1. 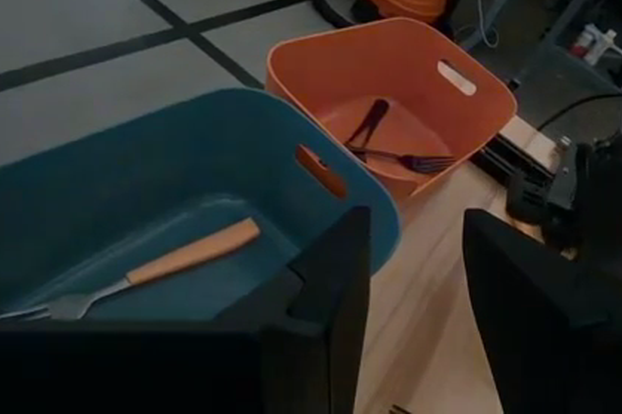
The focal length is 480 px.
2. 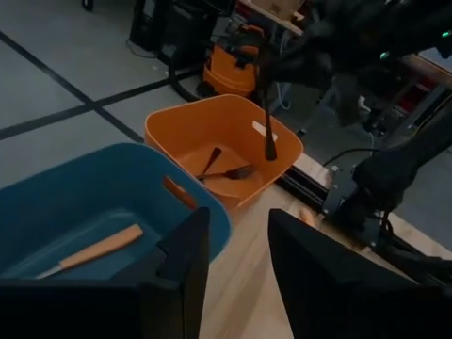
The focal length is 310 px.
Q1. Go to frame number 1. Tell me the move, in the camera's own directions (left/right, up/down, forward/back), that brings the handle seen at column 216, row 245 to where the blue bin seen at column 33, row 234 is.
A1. left: 3.3 inches / up: 1.0 inches / back: 3.8 inches

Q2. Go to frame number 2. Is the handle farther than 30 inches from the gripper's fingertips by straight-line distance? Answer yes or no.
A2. no

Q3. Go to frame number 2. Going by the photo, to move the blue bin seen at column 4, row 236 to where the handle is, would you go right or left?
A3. right

